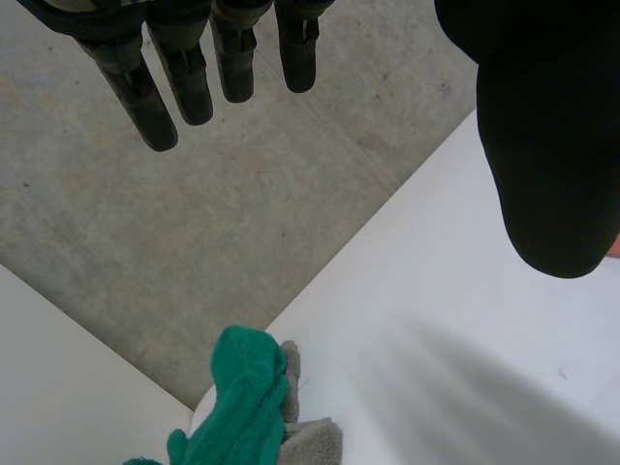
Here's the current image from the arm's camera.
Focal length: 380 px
I'd like the distance from the camera to point (566, 382). Report lengths in millimetres. Leave out the unit.
Answer: 218
Say whether point (401, 75) is located less than 310 mm from the camera that shot this. Answer yes or no.
Answer: no
Find the distance between point (77, 279) and the camera. Report lengths in millimetres. Leave out the unit.
Answer: 655
what depth is point (15, 106) at
Report lengths in millimetres. Leave out the unit.
Answer: 604
From the camera, how far is point (73, 334)? Report lengths in millimetres. Leave out the unit.
Answer: 621
Find the depth of point (274, 325). Report lengths in millimetres. Leave out the unit.
Answer: 696
Tell me how far into the scene point (91, 128) sits, measured from the camera. Report lengths in millimetres. Leave out the unit.
Answer: 629
